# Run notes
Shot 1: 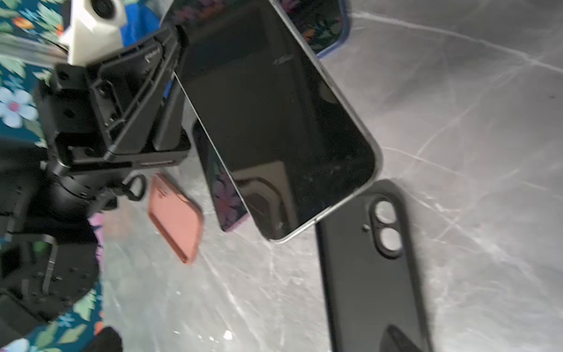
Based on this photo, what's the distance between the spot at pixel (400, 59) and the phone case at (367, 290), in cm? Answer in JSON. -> {"estimate_cm": 15.8}
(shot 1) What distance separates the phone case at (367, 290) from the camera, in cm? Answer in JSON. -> {"estimate_cm": 24.4}
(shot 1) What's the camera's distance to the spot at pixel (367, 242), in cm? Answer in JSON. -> {"estimate_cm": 24.4}
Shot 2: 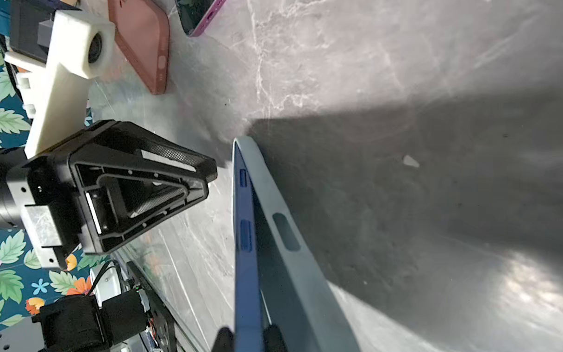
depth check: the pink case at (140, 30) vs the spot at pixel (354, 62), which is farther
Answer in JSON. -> {"estimate": "pink case at (140, 30)"}
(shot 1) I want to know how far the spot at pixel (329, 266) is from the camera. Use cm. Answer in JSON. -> {"estimate_cm": 26.7}
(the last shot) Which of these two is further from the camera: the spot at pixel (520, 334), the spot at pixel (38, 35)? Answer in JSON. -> {"estimate": "spot at pixel (38, 35)"}
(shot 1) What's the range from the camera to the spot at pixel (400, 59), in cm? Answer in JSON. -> {"estimate_cm": 22.9}
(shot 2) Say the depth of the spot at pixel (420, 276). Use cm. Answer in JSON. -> {"estimate_cm": 13.3}
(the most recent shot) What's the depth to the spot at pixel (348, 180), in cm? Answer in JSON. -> {"estimate_cm": 15.0}
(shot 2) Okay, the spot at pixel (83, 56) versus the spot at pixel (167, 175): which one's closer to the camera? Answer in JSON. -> {"estimate": "spot at pixel (83, 56)"}
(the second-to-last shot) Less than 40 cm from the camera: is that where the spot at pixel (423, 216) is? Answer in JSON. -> {"estimate": true}
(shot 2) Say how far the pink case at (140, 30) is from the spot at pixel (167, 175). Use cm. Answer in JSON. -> {"estimate_cm": 17.9}
